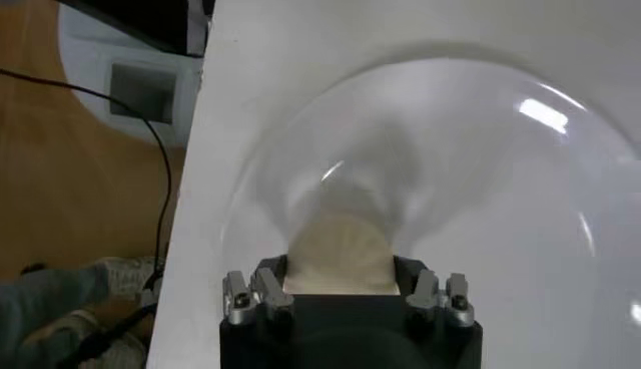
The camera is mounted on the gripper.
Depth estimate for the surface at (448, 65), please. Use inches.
That's 8.8 in.
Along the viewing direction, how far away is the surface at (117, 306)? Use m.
I'd estimate 1.086 m.
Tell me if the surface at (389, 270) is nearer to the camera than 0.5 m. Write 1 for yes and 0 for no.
1
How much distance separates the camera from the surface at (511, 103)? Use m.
0.226 m, roughly.
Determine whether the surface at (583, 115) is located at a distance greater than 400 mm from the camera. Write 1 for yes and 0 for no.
0
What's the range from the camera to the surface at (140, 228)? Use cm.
I'd say 105.4 cm.
